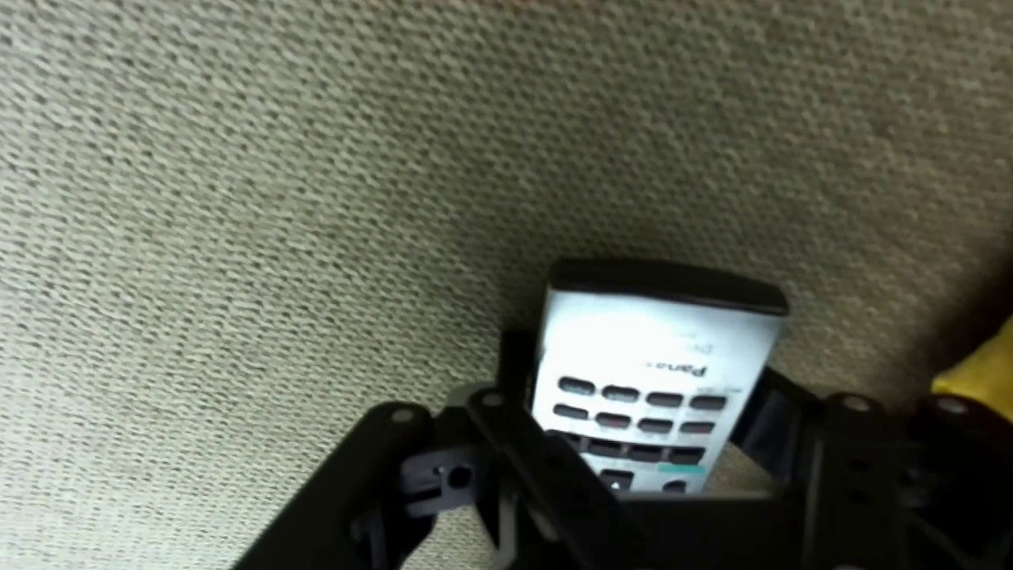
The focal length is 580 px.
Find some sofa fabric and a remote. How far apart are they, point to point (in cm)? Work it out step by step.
Sofa fabric: at (277, 198), depth ~ 13.7 cm
Remote: at (661, 336), depth ~ 13.3 cm
Offset across the image ~ 9.5 cm
Depth offset = 13.7 - 13.3 = 0.4 cm
Distance = sqrt(offset across the image**2 + depth offset**2) = sqrt(9.5**2 + 0.4**2) = 9.5 cm
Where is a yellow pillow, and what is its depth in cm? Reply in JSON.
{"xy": [982, 373], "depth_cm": 15.6}
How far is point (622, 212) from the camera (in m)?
0.149
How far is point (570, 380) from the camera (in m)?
0.141
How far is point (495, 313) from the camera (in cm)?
16.1
